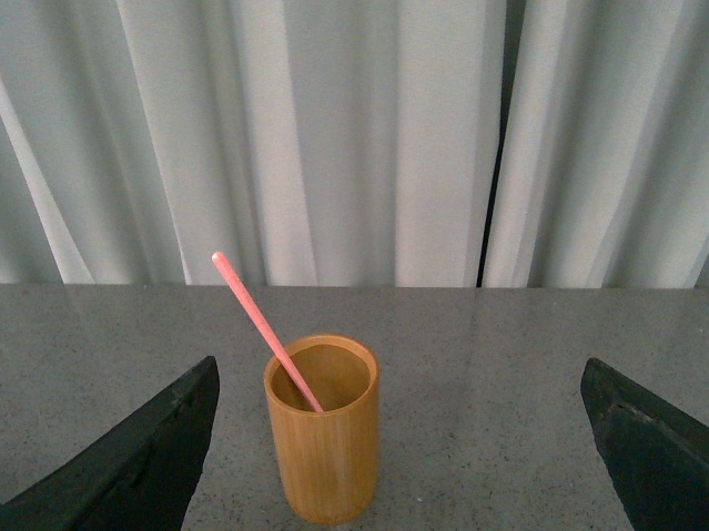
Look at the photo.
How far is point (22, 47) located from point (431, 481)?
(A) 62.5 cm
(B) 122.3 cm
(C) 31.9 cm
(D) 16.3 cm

A

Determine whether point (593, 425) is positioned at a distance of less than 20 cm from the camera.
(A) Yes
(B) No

A

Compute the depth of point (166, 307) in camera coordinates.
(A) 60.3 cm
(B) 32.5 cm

A

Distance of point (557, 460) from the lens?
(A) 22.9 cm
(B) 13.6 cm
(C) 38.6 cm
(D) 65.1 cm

C

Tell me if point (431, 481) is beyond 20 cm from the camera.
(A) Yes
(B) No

A

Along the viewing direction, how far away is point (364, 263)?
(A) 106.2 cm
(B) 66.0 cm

B

